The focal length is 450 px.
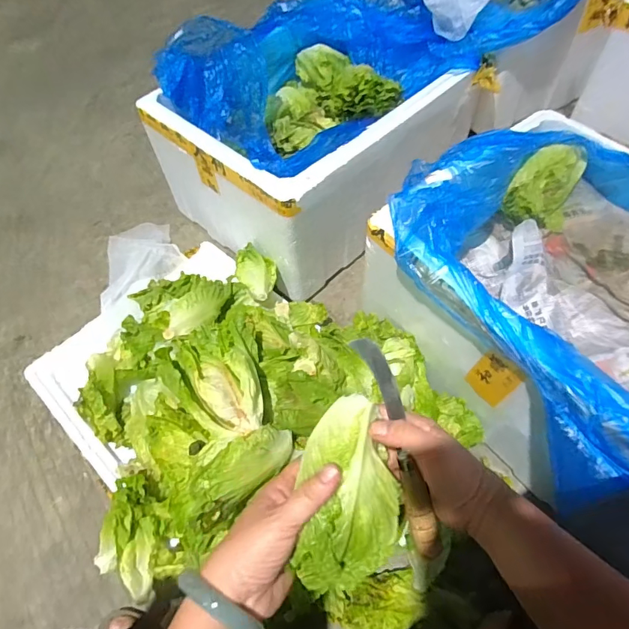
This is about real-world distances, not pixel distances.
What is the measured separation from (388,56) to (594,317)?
712 millimetres

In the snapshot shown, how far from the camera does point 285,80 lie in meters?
1.09

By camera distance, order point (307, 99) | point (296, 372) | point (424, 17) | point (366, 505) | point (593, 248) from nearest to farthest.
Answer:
1. point (366, 505)
2. point (296, 372)
3. point (593, 248)
4. point (424, 17)
5. point (307, 99)

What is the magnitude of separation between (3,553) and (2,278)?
623 mm

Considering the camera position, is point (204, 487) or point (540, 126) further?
point (540, 126)

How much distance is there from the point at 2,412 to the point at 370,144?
85.2 cm

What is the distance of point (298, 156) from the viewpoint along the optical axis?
0.78 meters

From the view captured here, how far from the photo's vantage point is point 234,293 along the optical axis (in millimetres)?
867

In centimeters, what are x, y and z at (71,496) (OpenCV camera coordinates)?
(-41.2, 30.8, 76.0)

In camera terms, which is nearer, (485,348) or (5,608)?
(485,348)

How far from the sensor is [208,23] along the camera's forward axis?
2.920 feet

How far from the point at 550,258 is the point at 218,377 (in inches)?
21.68

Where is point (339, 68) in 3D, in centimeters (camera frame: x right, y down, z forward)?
(5.6, -55.9, 101.7)

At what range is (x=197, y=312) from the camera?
0.79m

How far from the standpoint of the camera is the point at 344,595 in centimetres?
63.5

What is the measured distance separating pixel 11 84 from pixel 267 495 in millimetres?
1788

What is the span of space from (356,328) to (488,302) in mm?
273

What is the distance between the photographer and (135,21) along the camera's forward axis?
185.4 centimetres

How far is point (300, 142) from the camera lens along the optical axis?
94.4cm

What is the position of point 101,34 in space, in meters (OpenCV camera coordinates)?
(-0.813, -1.070, 1.714)

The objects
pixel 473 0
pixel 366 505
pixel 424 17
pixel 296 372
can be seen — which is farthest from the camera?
pixel 424 17

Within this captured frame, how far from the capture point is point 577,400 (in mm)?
500

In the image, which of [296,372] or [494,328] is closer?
[494,328]
